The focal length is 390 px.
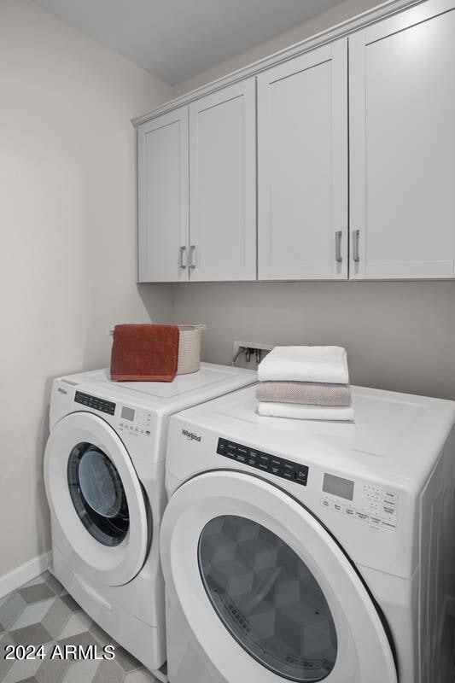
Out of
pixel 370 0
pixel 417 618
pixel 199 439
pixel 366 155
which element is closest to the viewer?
pixel 417 618

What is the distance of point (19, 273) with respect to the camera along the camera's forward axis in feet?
5.73

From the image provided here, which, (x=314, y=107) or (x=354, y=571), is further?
(x=314, y=107)

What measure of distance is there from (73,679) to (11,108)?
2226 millimetres

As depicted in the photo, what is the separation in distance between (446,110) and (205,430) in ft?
4.06

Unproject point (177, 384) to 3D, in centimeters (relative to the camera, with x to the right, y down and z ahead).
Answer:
(-21, 19, 169)

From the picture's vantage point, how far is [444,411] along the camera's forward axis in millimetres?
1260

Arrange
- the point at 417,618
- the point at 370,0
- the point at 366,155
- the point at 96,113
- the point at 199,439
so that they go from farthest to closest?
the point at 96,113 > the point at 370,0 > the point at 366,155 > the point at 199,439 > the point at 417,618

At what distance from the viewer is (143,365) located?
1.75 meters

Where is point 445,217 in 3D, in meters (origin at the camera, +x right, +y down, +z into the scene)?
(0.69, -0.39, 1.24)

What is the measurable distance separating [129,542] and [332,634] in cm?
73

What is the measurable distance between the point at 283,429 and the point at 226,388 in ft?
1.68

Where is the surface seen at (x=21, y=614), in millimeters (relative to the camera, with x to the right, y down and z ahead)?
(-866, 1149, 1647)

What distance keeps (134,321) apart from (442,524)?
69.9 inches

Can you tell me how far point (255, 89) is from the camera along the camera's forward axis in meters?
1.65

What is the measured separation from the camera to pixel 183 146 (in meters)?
1.93

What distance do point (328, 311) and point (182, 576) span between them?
1.24 meters

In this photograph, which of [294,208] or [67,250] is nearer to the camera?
[294,208]

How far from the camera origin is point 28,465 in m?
1.85

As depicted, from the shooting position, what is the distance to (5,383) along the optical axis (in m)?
1.74

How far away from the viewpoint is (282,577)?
105 cm

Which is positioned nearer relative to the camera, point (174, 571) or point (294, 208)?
point (174, 571)

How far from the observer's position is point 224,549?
1.14 m
